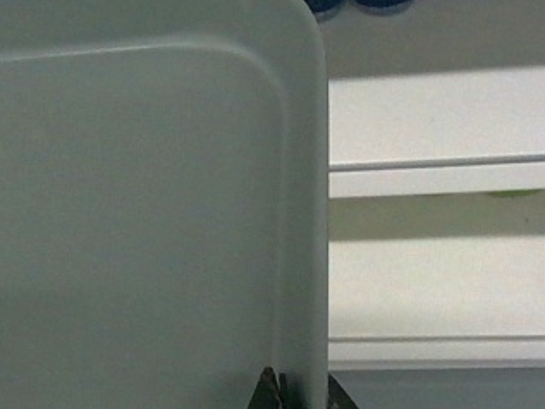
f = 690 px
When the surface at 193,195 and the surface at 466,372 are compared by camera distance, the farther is the surface at 466,372.
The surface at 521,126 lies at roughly 660 millimeters from the camera.
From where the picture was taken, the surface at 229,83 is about 141 millimeters away.
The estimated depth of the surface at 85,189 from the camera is 132 millimeters.
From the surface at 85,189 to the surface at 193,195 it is 22 millimeters.
